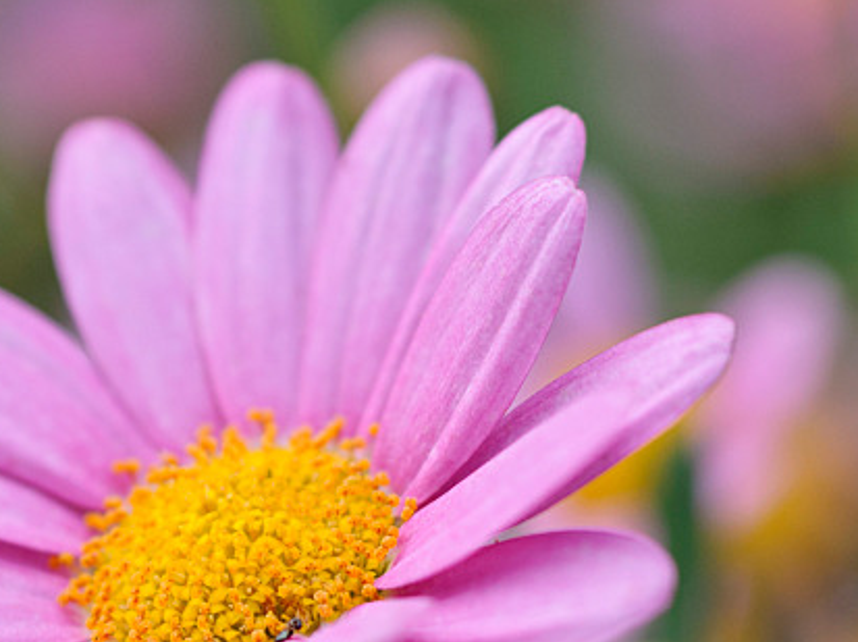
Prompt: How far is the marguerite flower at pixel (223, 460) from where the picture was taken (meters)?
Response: 0.137

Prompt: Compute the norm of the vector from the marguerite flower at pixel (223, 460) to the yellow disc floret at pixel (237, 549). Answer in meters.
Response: 0.007

